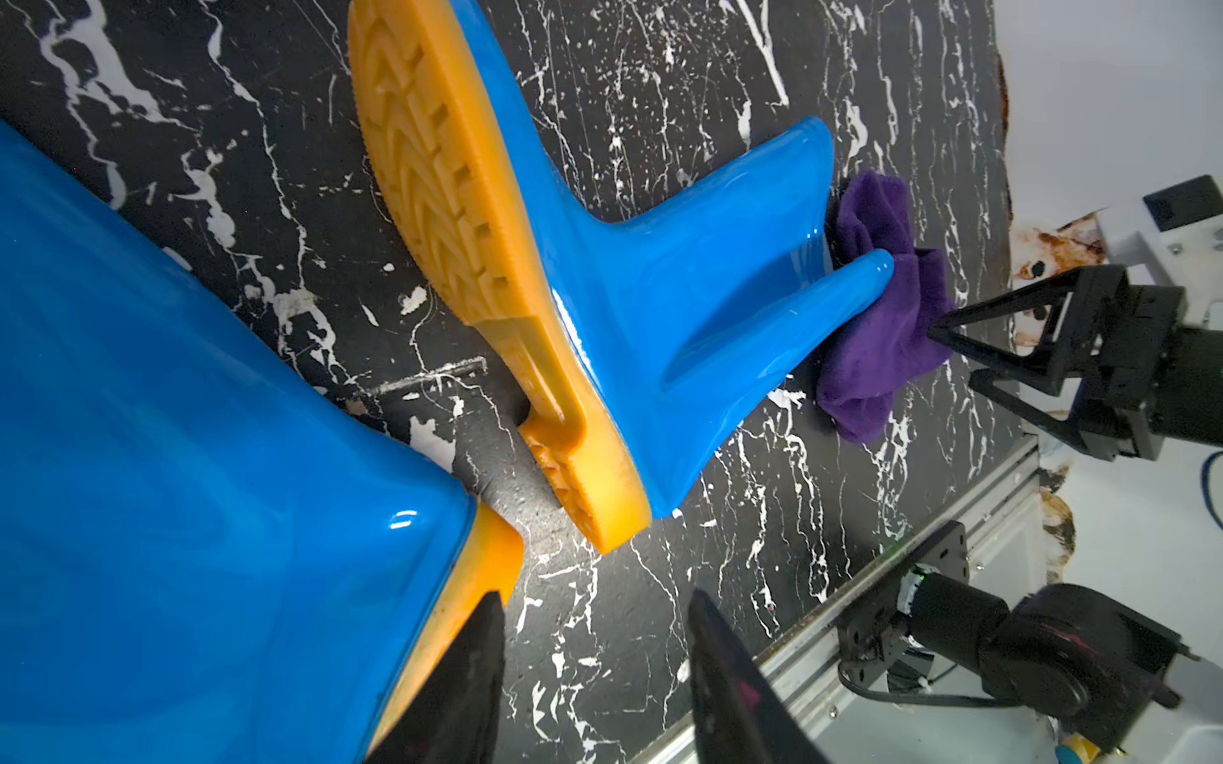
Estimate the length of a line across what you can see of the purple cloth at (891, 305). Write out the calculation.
Actual size ≈ 19.7 cm
Opposite edges: (876, 438), (905, 183)
Size in the image = √((905 - 876)² + (438 - 183)²) = 257 px
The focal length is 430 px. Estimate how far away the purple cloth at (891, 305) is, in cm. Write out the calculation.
Distance from the camera = focal length · actual size / size in the image = 430 · 19.7 / 257 = 33.0 cm
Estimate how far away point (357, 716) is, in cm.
14.2
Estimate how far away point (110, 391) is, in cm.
13.4
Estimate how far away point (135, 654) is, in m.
0.136
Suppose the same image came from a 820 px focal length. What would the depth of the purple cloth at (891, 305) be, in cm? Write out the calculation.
Distance from the camera = focal length · actual size / size in the image = 820 · 19.7 / 257 = 62.9 cm
